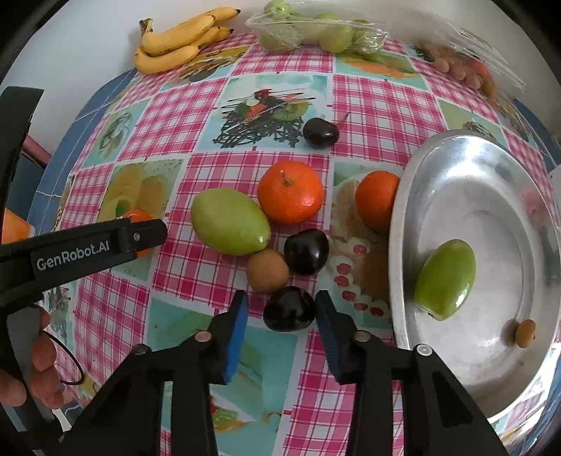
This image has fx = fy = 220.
Prompt: How far should the jaws open to grab the brown fruit near column 267, row 268? I need it in cm.
Response: 2.4 cm.

